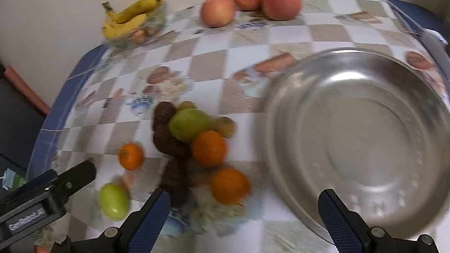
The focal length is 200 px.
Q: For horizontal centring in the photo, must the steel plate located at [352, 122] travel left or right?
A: left
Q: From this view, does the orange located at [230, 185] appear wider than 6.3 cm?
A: nope
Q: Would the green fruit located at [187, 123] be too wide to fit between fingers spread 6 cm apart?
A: nope
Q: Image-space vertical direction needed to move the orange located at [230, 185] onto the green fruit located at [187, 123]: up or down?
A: up
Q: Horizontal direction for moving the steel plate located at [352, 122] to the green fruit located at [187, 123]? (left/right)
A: left
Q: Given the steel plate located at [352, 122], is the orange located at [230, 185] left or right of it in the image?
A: left
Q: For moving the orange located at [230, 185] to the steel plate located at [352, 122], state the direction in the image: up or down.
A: up
